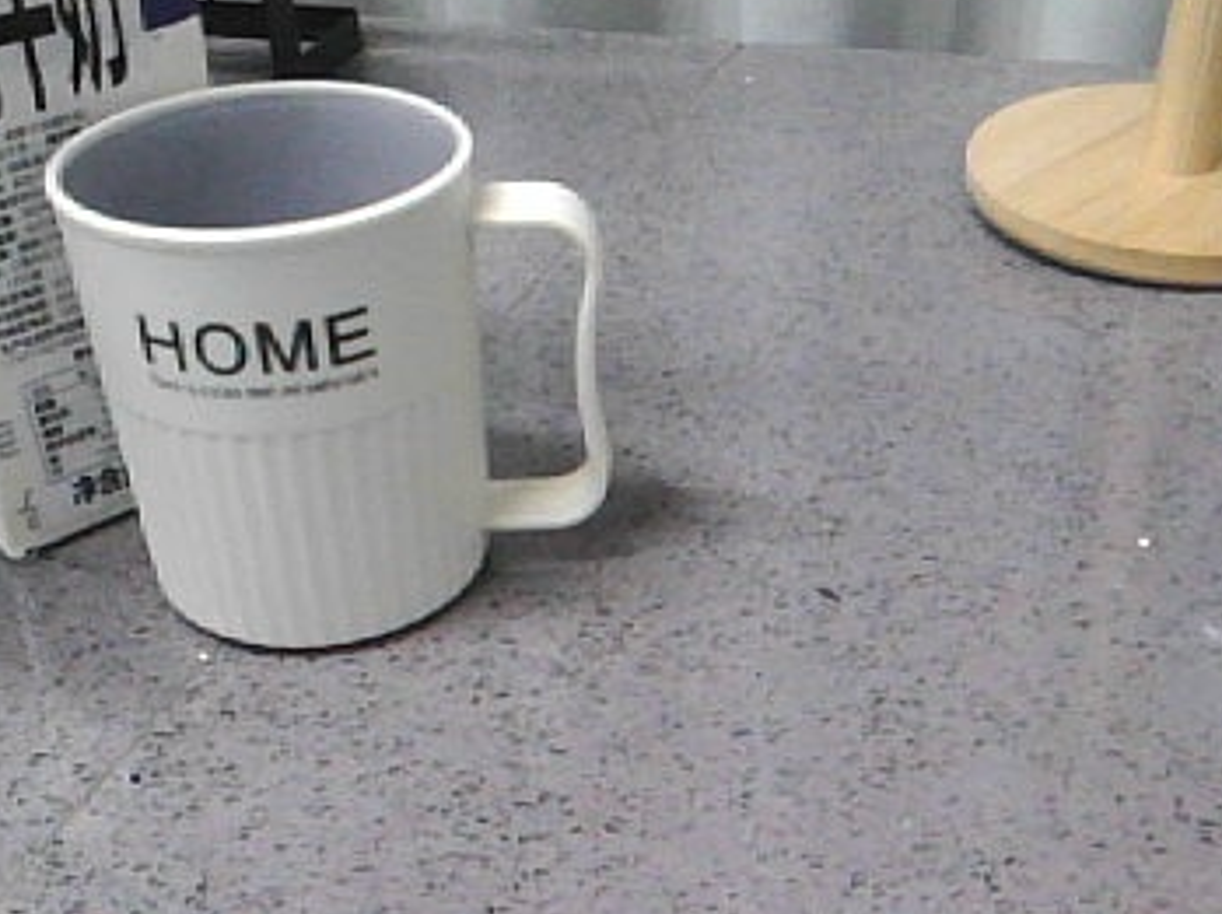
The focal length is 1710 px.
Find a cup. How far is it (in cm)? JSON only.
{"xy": [267, 239], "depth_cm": 28.8}
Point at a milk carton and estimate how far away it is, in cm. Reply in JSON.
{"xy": [26, 12], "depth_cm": 33.4}
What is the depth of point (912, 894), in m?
0.30
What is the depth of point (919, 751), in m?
0.33
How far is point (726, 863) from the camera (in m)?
0.31
